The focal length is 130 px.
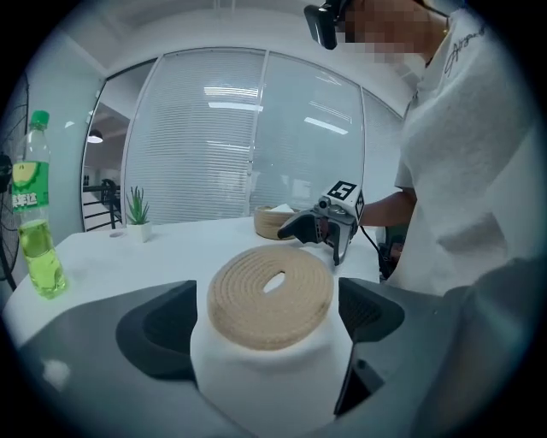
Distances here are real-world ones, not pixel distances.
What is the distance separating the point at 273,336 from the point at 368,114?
74.56 inches

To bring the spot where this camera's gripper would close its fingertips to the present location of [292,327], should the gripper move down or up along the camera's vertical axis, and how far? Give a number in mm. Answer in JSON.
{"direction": "down", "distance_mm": 51}

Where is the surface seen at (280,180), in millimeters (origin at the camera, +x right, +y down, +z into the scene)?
(50, -288, 965)

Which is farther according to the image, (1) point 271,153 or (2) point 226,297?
(1) point 271,153

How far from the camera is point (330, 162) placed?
101.9 centimetres

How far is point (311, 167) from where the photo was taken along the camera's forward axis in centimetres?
99.3

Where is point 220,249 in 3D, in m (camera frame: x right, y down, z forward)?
(-0.127, 0.073, 0.286)

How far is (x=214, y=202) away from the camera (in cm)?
90.1

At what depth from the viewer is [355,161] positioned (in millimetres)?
1068

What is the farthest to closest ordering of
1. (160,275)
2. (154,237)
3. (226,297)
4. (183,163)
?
(183,163)
(154,237)
(160,275)
(226,297)

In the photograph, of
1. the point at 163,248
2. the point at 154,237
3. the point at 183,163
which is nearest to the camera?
the point at 163,248

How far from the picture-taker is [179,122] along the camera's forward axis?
718mm

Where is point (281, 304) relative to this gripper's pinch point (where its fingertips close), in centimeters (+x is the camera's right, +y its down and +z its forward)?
(0.1, 4.5, 2.2)

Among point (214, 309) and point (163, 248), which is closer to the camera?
point (214, 309)

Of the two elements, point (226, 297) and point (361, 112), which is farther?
point (361, 112)

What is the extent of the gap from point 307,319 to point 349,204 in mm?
213

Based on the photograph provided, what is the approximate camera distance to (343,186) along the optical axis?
27.1 centimetres

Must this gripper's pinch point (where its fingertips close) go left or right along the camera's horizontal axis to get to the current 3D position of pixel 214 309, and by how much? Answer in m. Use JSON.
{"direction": "left", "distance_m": 0.070}

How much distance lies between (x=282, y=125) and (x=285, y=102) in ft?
0.751

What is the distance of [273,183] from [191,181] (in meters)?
0.622

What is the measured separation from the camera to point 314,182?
1024mm

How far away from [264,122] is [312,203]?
750mm

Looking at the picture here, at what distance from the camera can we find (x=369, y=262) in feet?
0.923

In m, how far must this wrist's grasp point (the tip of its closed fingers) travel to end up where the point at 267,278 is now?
0.080

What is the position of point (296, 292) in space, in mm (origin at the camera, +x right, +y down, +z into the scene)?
(28, 97, 152)

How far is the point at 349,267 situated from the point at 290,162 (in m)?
0.883

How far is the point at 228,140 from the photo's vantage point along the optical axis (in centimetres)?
83.2
